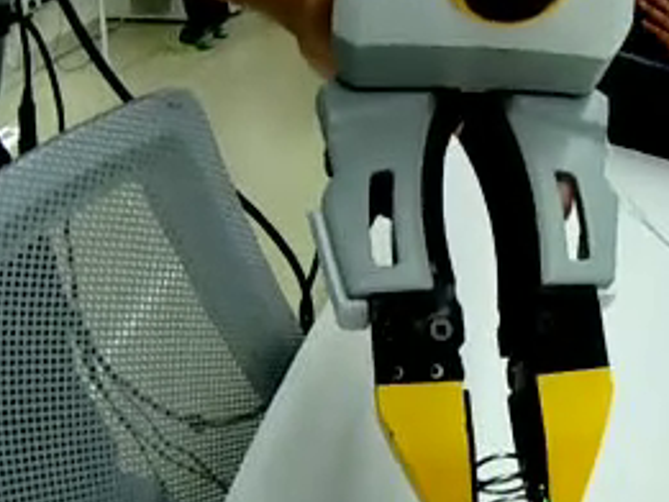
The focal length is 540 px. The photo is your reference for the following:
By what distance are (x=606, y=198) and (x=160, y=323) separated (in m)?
0.228

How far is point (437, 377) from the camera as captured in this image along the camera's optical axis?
12.5 cm

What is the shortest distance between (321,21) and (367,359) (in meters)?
0.195

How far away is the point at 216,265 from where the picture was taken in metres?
0.292

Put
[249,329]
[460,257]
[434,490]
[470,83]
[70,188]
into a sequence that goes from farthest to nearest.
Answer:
1. [460,257]
2. [249,329]
3. [70,188]
4. [470,83]
5. [434,490]

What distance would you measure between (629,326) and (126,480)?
1.119 ft

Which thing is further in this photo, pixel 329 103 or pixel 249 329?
pixel 249 329

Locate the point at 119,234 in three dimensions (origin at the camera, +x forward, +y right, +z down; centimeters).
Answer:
(25.1, -10.7, -1.1)

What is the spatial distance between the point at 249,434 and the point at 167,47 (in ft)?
10.799

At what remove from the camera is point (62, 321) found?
23.4 centimetres

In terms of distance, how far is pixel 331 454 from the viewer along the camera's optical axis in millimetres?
265

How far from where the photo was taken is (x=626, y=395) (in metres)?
0.287

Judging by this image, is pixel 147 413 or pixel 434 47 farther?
pixel 147 413

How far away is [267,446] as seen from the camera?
27.0cm

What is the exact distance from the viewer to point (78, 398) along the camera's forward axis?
243 mm

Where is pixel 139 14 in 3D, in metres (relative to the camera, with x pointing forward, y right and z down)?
(3.512, -1.542, -1.695)

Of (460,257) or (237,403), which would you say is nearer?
(237,403)

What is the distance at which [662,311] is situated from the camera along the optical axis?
0.347 m

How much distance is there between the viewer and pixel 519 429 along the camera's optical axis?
0.130 m

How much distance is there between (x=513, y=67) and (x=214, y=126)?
2.262 meters

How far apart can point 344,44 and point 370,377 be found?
214 mm

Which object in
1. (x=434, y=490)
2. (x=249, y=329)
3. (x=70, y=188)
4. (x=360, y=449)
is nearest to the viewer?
(x=434, y=490)

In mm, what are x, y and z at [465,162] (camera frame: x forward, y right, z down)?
(500, 121, -85)
